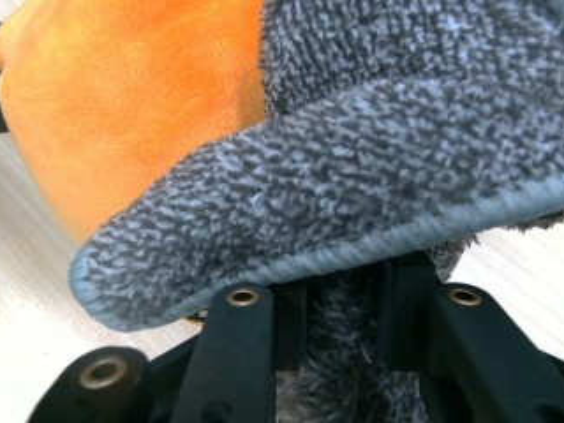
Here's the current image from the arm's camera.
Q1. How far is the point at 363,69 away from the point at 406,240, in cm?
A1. 3.4 cm.

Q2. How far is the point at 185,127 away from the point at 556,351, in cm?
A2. 18.5 cm.

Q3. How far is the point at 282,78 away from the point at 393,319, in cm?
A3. 5.5 cm.

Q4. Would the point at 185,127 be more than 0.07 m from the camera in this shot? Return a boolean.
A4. True

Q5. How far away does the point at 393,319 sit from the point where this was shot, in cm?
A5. 7.6 cm.

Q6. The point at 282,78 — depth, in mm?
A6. 81 mm.

